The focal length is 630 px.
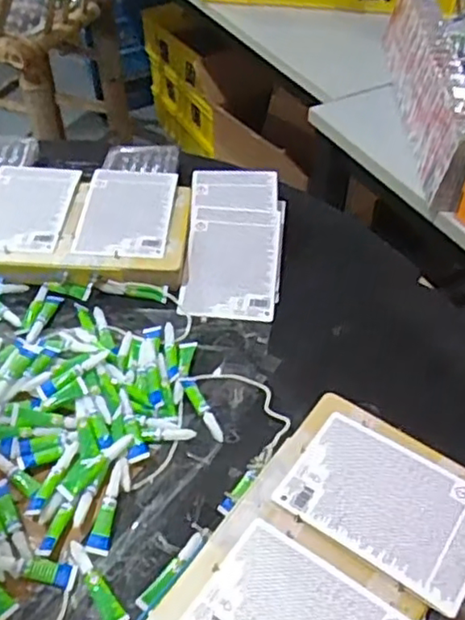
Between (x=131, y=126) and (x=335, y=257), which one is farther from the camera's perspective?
(x=131, y=126)

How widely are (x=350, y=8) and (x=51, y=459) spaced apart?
1.177m

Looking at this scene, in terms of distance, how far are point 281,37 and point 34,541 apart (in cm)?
99.6

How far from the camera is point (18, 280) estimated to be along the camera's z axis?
0.774 m

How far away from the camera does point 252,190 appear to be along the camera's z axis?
860 mm

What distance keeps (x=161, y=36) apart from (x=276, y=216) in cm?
158.3

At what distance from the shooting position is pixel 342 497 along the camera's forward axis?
55.5 cm

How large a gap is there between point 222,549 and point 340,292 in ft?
1.278

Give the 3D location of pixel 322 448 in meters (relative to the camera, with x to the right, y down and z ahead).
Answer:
(0.084, 0.129, 0.591)

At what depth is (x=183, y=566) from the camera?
539 mm

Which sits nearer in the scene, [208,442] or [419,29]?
[208,442]

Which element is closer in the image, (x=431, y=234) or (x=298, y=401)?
(x=298, y=401)

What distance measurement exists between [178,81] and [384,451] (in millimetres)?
1831

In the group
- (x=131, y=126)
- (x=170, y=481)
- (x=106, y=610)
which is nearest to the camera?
(x=106, y=610)

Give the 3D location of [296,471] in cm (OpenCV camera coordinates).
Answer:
(5.8, 14.6, 57.7)

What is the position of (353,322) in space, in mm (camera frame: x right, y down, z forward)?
(150, 15, 790)

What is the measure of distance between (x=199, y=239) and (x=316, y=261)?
0.155 m

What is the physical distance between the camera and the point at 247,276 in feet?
2.563

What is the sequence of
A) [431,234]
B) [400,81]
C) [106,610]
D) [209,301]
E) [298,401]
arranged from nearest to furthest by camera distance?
[106,610] → [298,401] → [209,301] → [431,234] → [400,81]

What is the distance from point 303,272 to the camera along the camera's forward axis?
815 mm

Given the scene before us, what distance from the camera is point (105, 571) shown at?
0.547m

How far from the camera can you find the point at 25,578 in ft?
1.744

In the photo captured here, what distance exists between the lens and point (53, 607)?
0.524 metres
